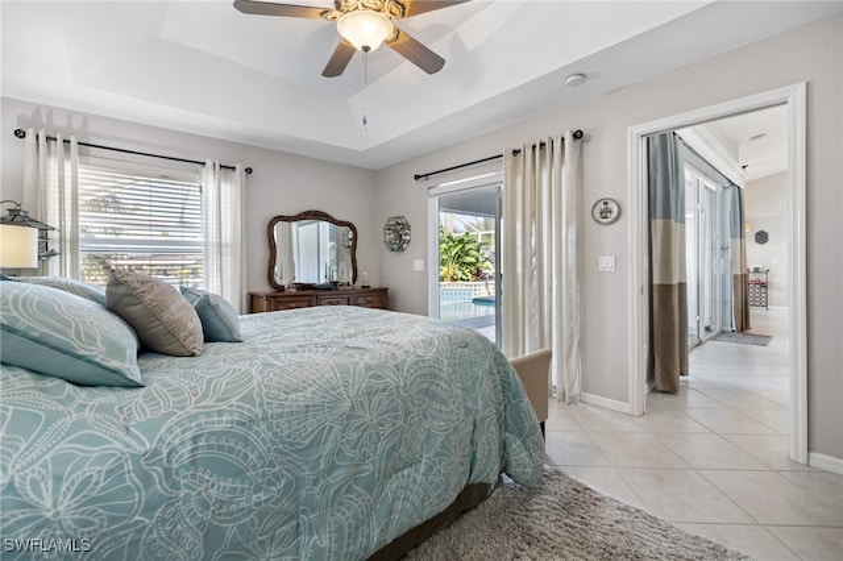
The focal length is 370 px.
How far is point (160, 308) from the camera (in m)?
1.281
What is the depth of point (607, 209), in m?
2.930
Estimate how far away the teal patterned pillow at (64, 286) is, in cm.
139.5
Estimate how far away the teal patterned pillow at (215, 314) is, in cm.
159.1
